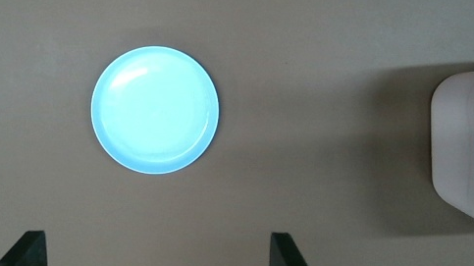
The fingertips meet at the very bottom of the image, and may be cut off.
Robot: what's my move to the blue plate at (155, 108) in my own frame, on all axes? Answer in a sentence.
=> The blue plate is 2.9 cm to the left, 3.0 cm up and 40.2 cm forward.
